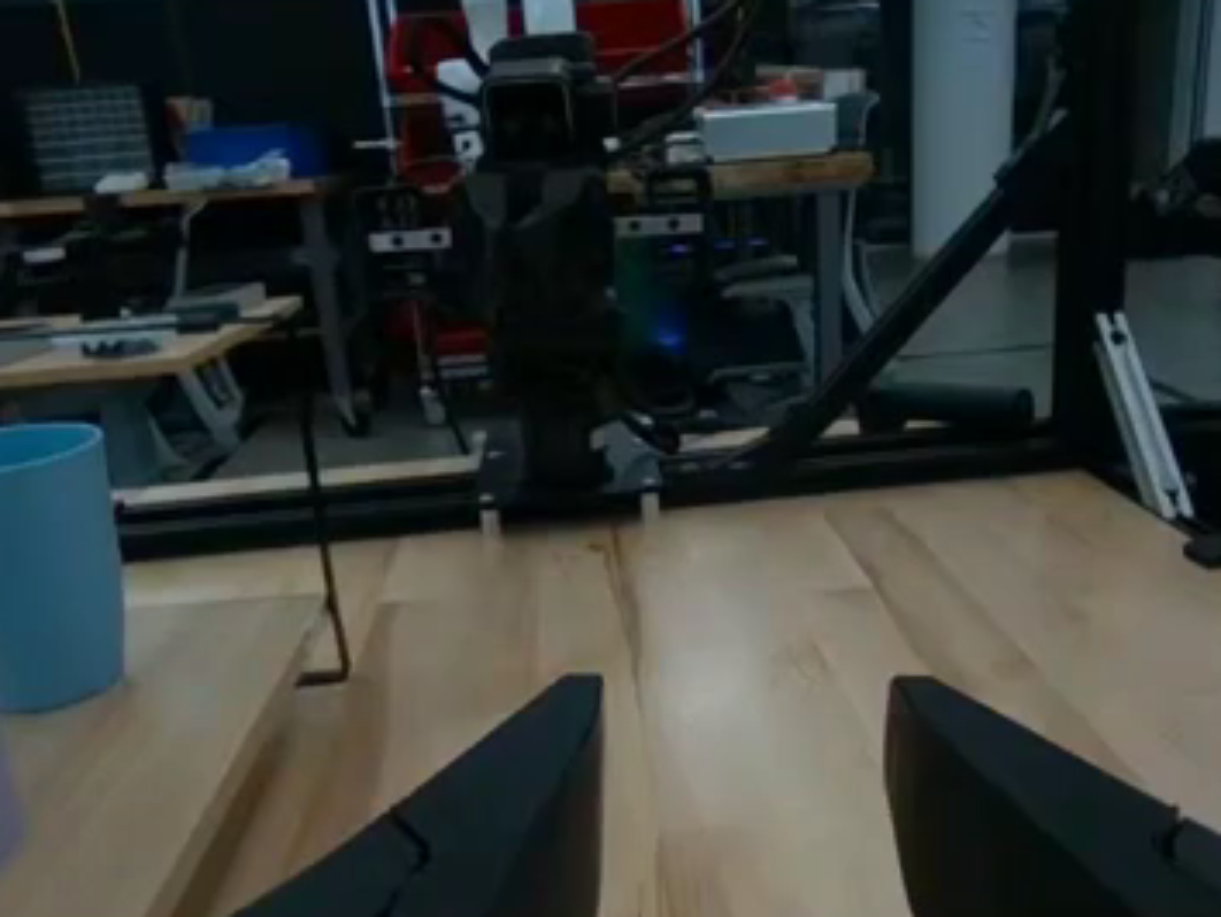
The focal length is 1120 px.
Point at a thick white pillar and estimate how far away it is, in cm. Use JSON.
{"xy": [977, 91], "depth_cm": 459.0}
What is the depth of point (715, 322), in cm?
312.5
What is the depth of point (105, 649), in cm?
46.0
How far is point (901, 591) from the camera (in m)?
0.584
